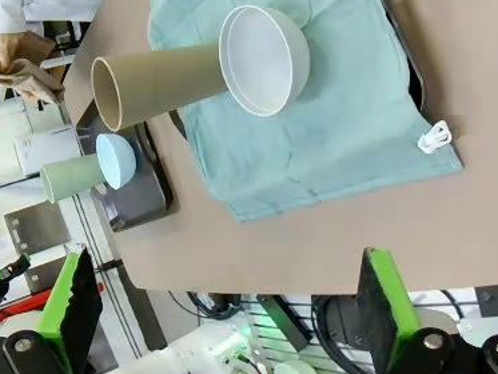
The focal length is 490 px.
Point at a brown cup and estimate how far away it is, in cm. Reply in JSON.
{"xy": [139, 87], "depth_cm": 52.7}
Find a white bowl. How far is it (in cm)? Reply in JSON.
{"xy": [263, 54], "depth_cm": 51.8}
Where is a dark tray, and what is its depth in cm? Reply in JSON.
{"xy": [144, 201], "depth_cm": 96.8}
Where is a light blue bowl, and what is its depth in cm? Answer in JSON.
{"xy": [115, 154], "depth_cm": 90.2}
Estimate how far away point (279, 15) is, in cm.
48.0
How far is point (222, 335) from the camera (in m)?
1.031
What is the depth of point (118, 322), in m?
4.032
